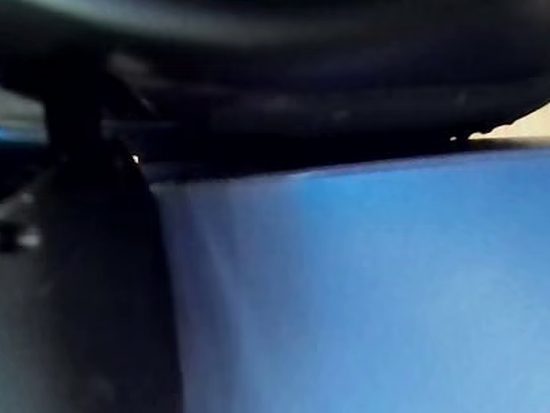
Measured from the camera, point <53, 397> is 0.048 m away.
Looking through the camera, point <542, 396> is about 0.075 m away.
The camera is separated from point <248, 122> by 0.066 m.
The picture puts point <498, 184> at a depth of 0.066 m.
Point <188, 271> appears at a camera distance of 0.063 m.
Seen from the camera, point <326, 322> lies at a depth of 0.066 m.
Looking through the camera, point <417, 111> is about 0.065 m away.
